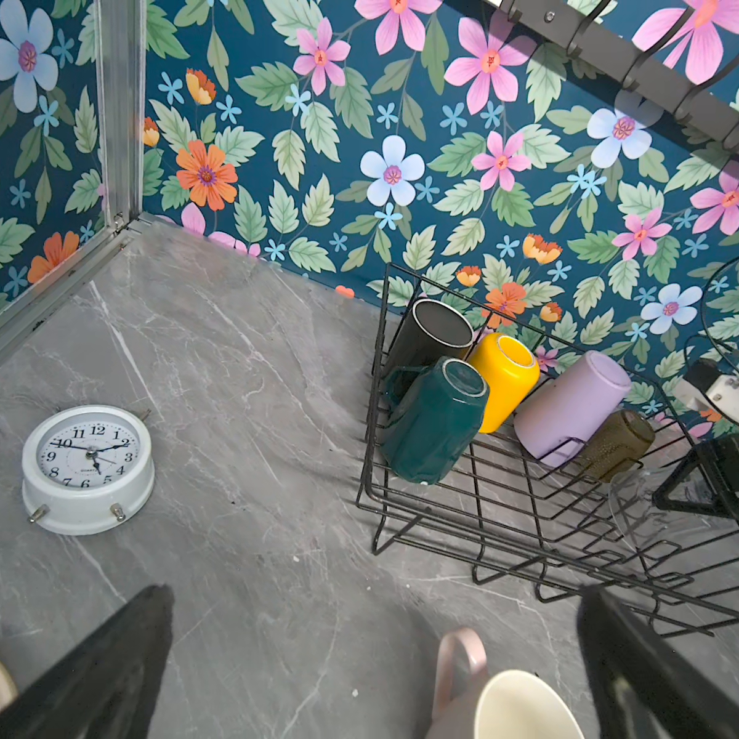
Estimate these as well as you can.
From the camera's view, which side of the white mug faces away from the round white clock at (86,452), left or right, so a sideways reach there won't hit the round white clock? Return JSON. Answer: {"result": "right"}
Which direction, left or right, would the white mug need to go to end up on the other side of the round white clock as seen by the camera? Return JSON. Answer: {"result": "left"}
